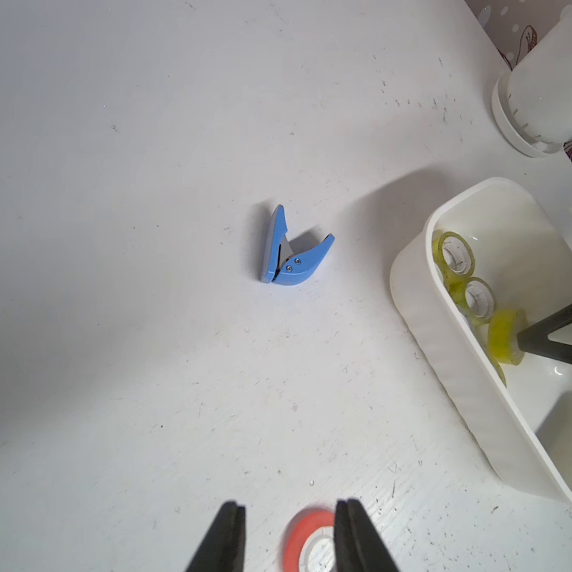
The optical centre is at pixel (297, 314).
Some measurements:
the fingertips are the origin. camera axes are x right, y down, z forward. where is the red tape roll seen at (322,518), in centimetres?
=> (1.9, 8.0, 14.6)
Vector, fingertips to the blue clip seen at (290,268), camera axes x right, y down, z forward, centimetres.
=> (-0.2, -8.0, 16.9)
